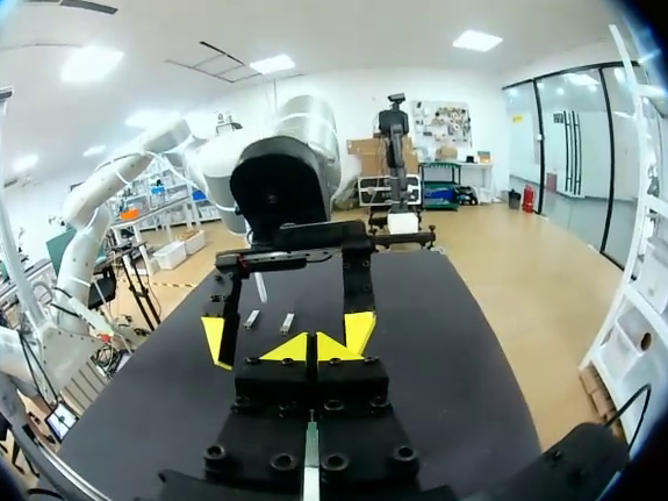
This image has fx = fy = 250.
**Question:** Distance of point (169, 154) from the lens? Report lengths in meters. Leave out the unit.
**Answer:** 0.485

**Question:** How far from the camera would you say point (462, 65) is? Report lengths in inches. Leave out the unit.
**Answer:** 112.7

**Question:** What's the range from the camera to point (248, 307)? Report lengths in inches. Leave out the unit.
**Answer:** 19.8

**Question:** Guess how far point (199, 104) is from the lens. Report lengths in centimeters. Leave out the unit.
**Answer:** 340.4

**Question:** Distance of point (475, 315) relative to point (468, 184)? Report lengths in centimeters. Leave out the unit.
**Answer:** 416.6

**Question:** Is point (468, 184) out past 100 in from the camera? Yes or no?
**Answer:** yes

